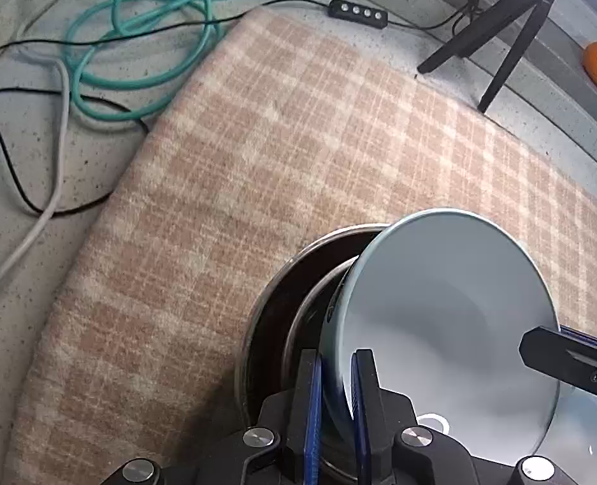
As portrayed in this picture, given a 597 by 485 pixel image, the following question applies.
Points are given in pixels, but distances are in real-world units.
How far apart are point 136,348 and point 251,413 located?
9.1 centimetres

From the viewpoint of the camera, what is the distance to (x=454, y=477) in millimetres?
60

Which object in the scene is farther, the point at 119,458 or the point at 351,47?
the point at 351,47

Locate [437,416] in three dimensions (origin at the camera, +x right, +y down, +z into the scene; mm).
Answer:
(58, 74, 148)

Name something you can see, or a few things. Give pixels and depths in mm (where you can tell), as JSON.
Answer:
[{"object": "pale blue bowl", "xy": [445, 320], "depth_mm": 159}, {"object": "steel bowl", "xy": [274, 308], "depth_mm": 153}, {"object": "coiled teal cable", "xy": [140, 47]}, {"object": "black tripod", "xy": [528, 39], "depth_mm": 309}]

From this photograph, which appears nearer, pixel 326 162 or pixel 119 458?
pixel 119 458

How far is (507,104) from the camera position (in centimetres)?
43.0

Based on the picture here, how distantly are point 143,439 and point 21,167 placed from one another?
0.676 feet

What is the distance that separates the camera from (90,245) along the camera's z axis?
7.94 inches

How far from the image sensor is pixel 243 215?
0.780 ft

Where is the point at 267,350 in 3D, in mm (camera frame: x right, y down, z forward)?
(-12, 42, 147)

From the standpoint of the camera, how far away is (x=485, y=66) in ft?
1.425

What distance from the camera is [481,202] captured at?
30.3cm

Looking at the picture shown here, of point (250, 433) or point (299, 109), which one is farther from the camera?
point (299, 109)

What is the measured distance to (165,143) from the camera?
0.231 metres

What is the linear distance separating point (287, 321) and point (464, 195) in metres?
0.214

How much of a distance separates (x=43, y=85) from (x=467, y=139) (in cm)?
37.8

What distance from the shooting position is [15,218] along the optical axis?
22.0 centimetres
